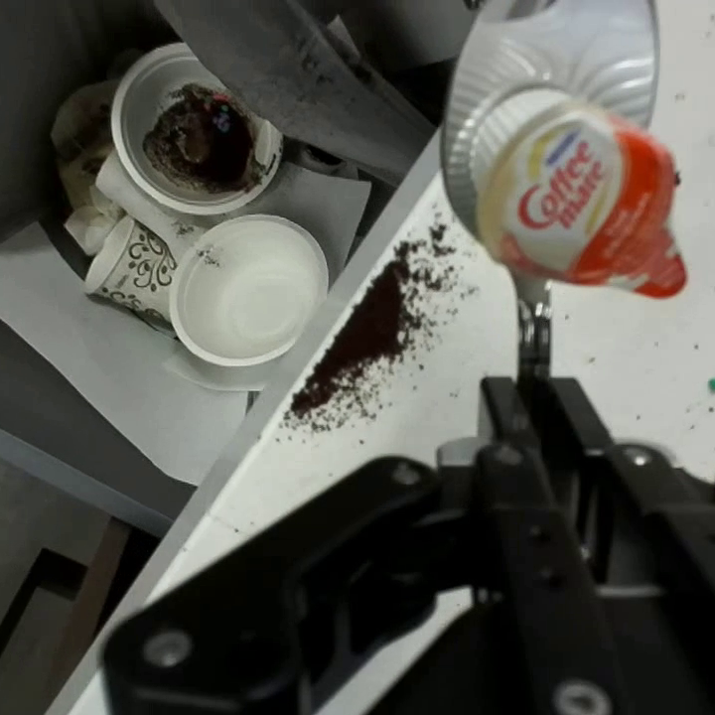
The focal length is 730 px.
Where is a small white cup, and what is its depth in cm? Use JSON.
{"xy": [132, 269], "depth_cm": 70.2}
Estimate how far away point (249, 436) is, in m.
0.258
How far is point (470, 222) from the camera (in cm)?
15.3
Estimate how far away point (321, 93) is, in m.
0.517
